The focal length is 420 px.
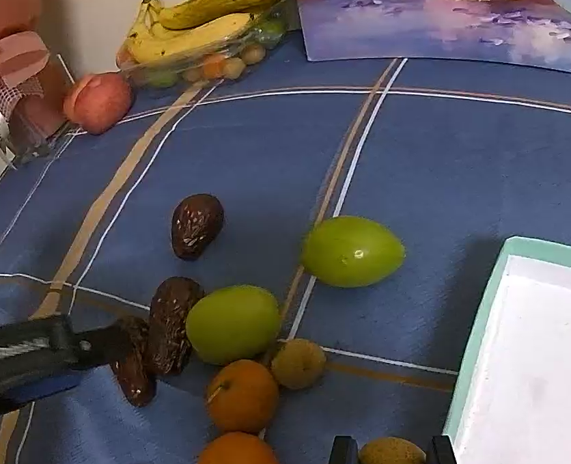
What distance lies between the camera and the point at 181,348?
22.2cm

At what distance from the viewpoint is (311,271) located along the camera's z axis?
0.722 ft

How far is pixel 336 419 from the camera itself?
182mm

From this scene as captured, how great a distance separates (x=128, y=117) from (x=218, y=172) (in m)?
0.239

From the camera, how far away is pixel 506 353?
17.0 cm

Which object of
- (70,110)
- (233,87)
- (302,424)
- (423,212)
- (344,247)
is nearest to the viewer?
(302,424)

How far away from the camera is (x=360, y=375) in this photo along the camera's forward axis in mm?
192

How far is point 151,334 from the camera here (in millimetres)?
229

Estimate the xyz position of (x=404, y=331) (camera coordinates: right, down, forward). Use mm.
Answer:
(59, 49, 198)

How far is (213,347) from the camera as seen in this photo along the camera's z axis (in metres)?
0.202

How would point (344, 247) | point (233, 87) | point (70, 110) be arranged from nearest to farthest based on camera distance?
point (344, 247), point (233, 87), point (70, 110)

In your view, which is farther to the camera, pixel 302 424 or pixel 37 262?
pixel 37 262

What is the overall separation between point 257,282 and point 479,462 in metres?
0.159

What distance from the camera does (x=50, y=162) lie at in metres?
0.516

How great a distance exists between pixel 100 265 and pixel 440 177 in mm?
262

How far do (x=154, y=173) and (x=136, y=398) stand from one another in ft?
0.699

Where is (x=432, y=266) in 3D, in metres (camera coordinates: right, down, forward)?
(0.079, 0.017, 0.216)

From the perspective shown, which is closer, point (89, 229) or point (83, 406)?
point (83, 406)

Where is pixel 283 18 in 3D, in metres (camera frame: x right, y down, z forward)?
(-0.017, -0.252, 0.450)

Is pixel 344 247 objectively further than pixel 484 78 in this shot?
No

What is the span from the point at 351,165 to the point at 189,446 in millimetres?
203

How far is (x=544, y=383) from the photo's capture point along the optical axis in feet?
0.507

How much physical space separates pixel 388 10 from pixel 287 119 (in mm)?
143
